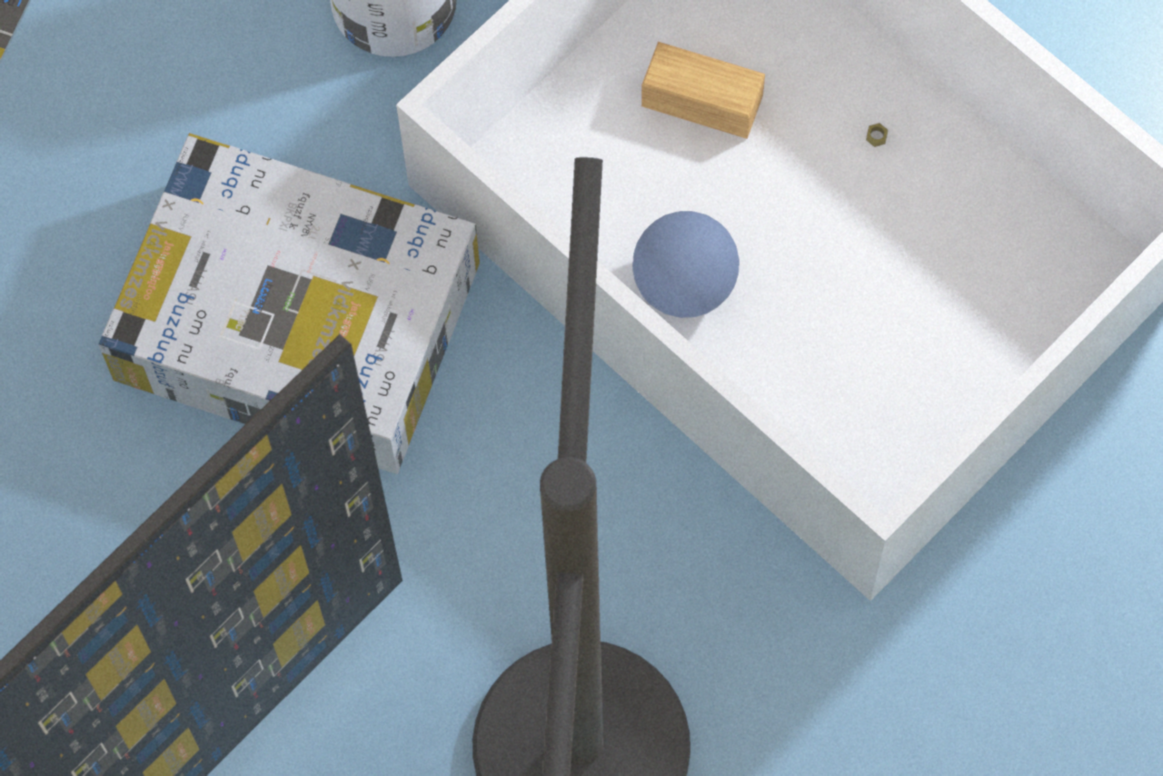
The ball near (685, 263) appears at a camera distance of 2.00 m.
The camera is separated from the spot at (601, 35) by 2.12 m.
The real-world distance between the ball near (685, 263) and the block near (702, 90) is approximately 0.14 m.
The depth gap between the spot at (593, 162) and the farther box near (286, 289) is 0.46 m.
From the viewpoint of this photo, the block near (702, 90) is 2.07 m away.
